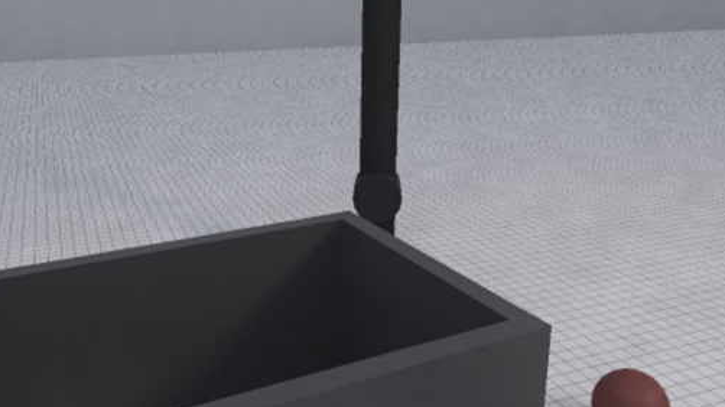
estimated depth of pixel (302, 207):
106.8 centimetres.
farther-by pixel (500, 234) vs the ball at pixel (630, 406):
44.6 centimetres.
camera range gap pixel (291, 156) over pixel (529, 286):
55.3 centimetres.
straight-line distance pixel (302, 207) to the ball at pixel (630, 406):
62.8 centimetres.
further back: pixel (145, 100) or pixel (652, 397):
Pixel (145, 100).
